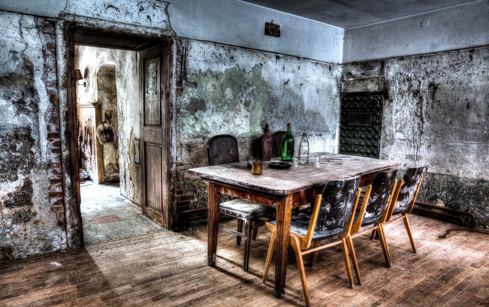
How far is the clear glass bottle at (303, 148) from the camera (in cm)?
333.0
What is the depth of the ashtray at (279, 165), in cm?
302.1
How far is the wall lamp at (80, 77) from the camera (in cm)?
635.9
